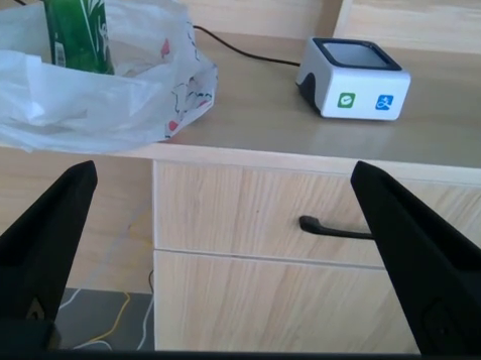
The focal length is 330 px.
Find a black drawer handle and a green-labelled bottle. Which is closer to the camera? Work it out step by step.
Black drawer handle: at (311, 225), depth ≈ 36.2 cm
Green-labelled bottle: at (76, 16), depth ≈ 32.4 cm
Depths: 32.4 < 36.2
Closer: green-labelled bottle
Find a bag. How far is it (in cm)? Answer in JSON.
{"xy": [42, 106], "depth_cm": 20.6}
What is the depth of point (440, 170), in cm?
31.7
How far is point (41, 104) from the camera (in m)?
0.205
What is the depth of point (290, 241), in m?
0.393
